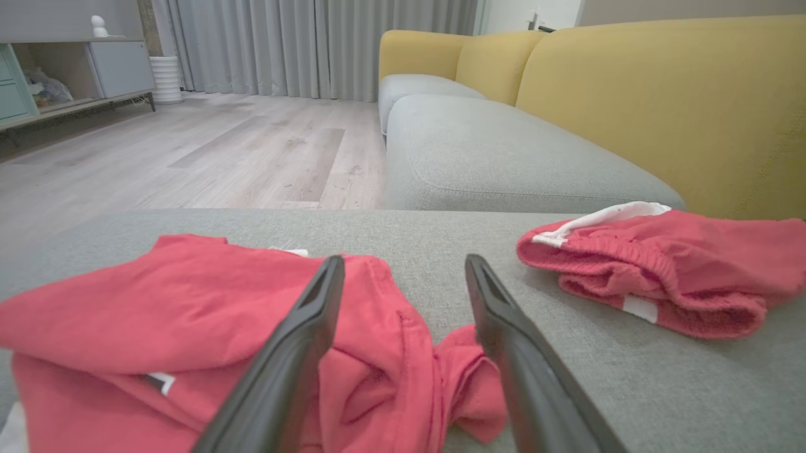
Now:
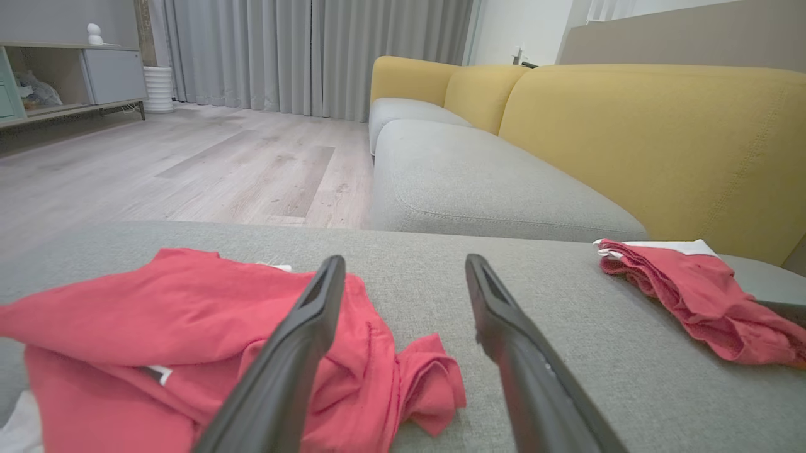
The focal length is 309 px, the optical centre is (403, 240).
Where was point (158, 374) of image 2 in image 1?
[160, 382]
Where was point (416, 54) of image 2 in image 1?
[424, 26]
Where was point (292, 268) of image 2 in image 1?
[309, 252]
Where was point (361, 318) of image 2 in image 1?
[390, 306]
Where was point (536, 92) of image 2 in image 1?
[556, 58]
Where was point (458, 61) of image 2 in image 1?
[469, 31]
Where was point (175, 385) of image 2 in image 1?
[179, 396]
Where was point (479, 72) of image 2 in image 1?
[492, 41]
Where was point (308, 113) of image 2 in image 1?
[316, 96]
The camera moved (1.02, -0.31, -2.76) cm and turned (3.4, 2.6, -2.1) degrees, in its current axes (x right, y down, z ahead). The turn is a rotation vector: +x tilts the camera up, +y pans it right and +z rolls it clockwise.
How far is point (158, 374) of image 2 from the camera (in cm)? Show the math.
Match in image 1: (160, 382)
Lens distortion: too large to triangulate
Depth ≈ 12.9 cm
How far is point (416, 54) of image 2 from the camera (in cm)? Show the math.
Match in image 1: (424, 26)
Lens distortion: small
With the camera's turn undone = (424, 26) rotated by (-3.4, -2.6, 2.1) degrees = (417, 53)
Disparity in x = 417 - 416 = 1 px, too small to triangulate
Depth ≈ 319.3 cm
